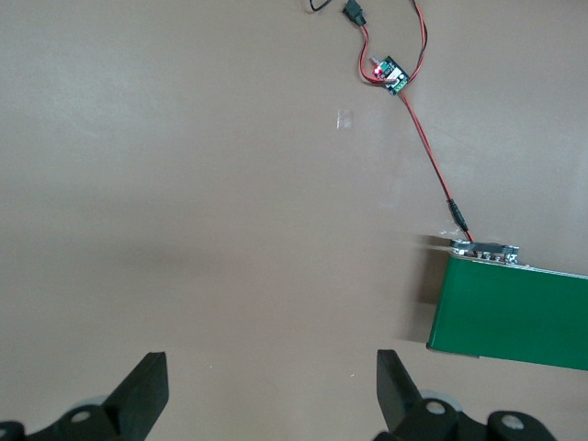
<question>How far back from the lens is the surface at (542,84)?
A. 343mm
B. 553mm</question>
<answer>B.</answer>
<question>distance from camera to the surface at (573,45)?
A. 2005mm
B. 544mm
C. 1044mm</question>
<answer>B.</answer>
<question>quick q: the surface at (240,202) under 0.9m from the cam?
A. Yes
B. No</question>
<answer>A.</answer>
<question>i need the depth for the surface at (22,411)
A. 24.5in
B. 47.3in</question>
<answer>A.</answer>
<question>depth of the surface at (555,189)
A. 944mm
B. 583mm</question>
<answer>B.</answer>
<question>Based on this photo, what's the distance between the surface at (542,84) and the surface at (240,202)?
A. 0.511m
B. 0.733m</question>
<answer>A.</answer>
